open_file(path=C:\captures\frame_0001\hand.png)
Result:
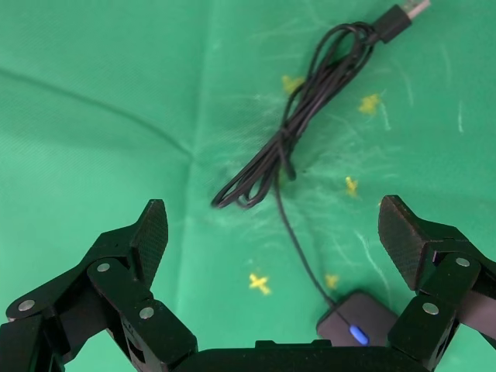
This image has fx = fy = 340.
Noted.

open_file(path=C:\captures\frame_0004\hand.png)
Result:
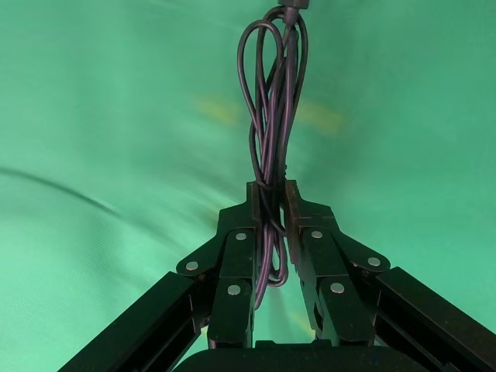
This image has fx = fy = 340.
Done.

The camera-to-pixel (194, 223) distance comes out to 20.5 centimetres.
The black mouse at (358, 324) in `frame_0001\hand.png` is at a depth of 26.0 centimetres.
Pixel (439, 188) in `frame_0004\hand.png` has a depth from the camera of 22.8 centimetres.
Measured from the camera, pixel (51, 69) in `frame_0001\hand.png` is 19.9 centimetres away.
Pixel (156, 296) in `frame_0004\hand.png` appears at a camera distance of 8.7 centimetres.
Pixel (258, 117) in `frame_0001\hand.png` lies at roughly 21.8 centimetres from the camera.
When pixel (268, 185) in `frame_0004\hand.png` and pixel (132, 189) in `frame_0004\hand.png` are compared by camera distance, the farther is pixel (132, 189) in `frame_0004\hand.png`.
